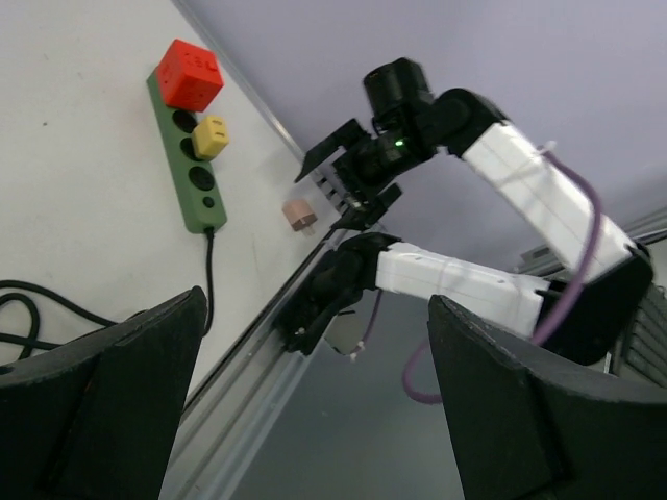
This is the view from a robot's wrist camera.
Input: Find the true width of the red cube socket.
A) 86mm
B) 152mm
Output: A
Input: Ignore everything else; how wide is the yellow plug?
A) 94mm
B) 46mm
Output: B
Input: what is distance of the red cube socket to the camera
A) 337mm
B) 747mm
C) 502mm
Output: C
